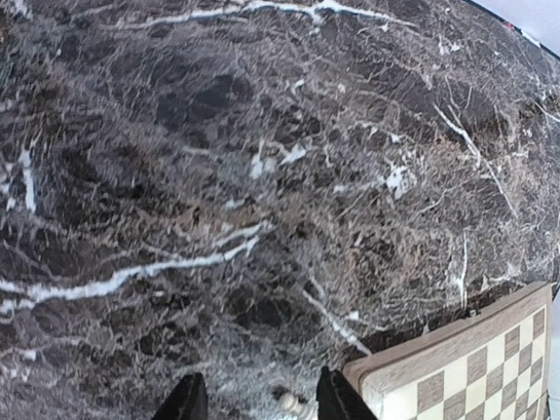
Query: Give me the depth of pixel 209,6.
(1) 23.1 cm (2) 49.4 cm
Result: (1) 23.1 cm
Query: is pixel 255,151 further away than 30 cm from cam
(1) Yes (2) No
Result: (2) No
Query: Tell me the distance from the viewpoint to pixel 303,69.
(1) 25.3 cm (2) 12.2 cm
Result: (1) 25.3 cm
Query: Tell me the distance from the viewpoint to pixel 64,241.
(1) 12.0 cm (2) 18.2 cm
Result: (2) 18.2 cm
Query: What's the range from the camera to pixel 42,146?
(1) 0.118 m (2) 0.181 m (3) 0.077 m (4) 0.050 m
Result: (2) 0.181 m
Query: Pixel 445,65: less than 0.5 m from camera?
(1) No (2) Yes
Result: (2) Yes
